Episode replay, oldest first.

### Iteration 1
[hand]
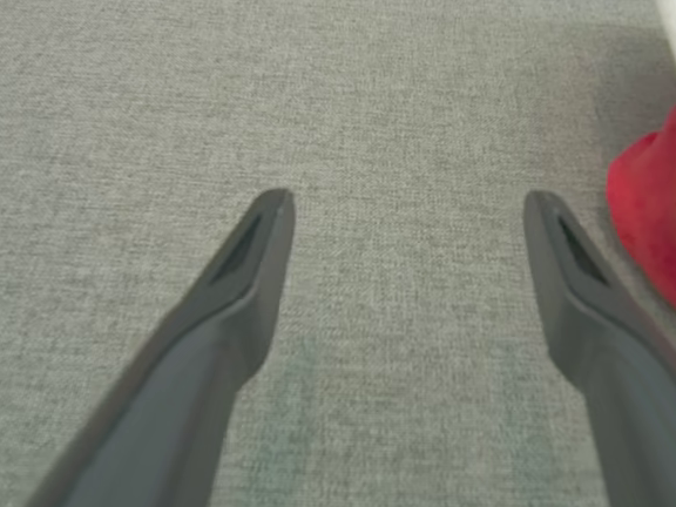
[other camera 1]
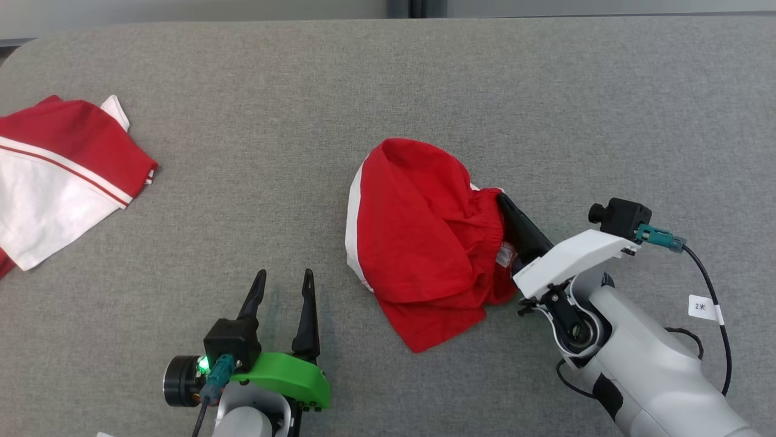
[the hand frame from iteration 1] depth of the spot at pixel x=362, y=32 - 19.9 centimetres.

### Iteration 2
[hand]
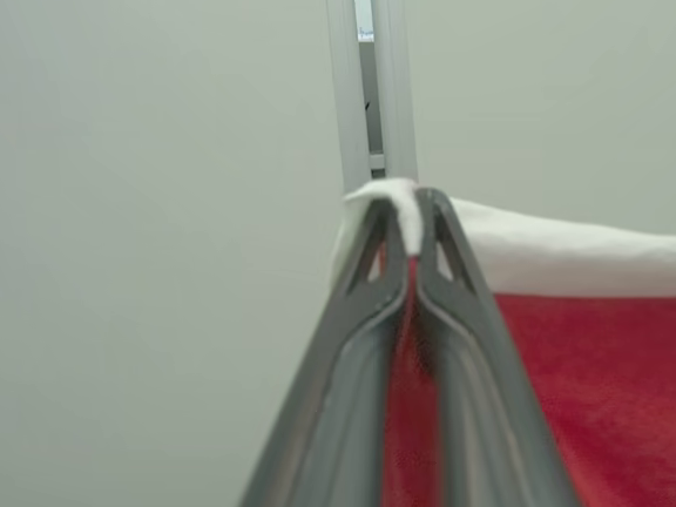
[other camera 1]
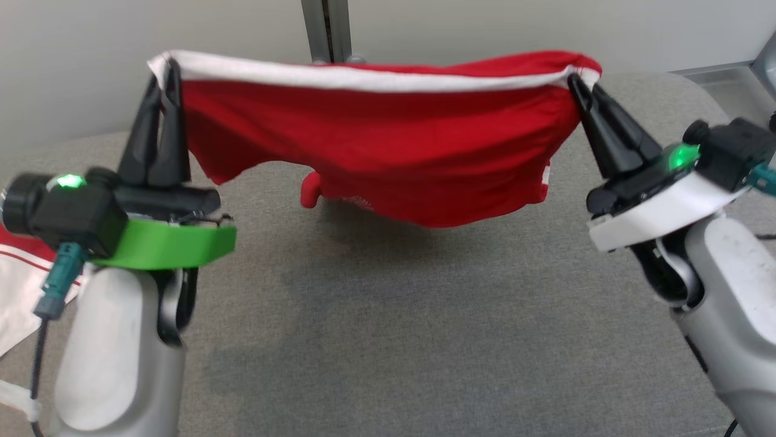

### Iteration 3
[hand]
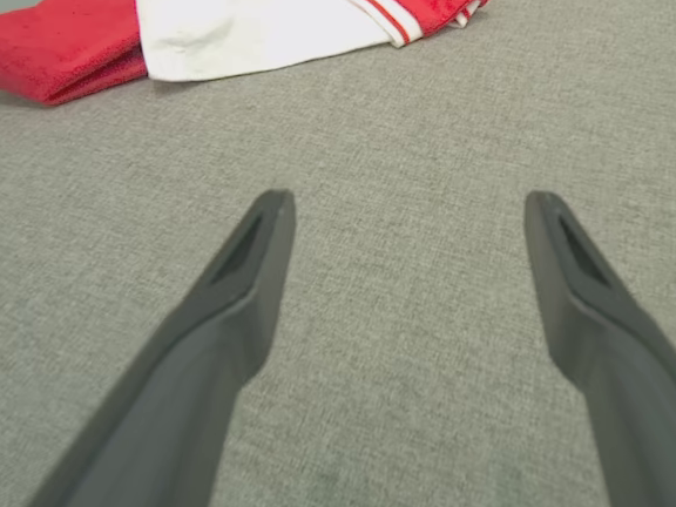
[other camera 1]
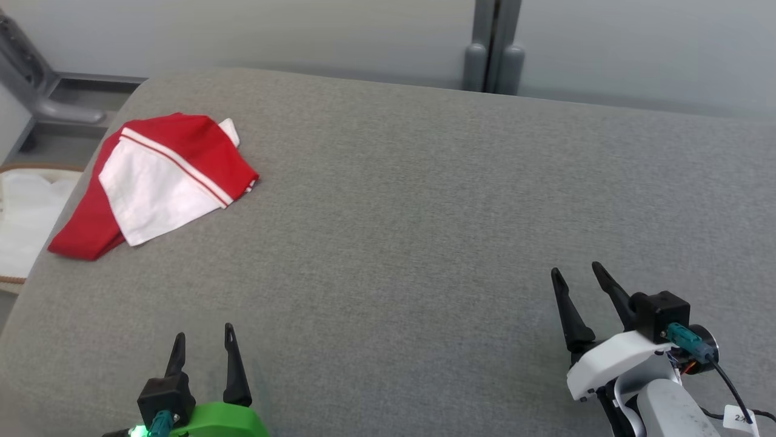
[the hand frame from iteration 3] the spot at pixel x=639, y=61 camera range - 25.3 centimetres.
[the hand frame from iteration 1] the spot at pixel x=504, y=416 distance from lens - 12.9 centimetres.
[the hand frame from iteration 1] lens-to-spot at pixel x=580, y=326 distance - 7.6 centimetres.
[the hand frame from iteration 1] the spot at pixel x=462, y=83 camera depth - 18.5 centimetres.
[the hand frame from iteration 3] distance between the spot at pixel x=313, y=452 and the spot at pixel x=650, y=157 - 16.6 centimetres.
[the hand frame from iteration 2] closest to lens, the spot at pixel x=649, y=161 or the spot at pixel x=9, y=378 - The spot at pixel x=9, y=378.
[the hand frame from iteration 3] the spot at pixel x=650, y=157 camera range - 21.4 centimetres.
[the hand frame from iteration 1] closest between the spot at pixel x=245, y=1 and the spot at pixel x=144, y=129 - The spot at pixel x=144, y=129.
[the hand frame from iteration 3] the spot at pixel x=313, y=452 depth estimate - 17.0 centimetres.
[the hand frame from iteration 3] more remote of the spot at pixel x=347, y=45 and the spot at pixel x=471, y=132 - The spot at pixel x=347, y=45.
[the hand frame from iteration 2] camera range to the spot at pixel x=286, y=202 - 62.9 centimetres.
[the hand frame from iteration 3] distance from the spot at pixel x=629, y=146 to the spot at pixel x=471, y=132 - 6.4 centimetres.
